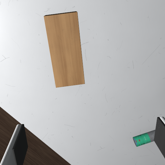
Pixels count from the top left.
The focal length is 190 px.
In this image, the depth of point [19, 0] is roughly 294 mm.
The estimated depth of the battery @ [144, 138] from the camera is 403 mm.
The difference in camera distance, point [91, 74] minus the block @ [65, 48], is 57 mm.
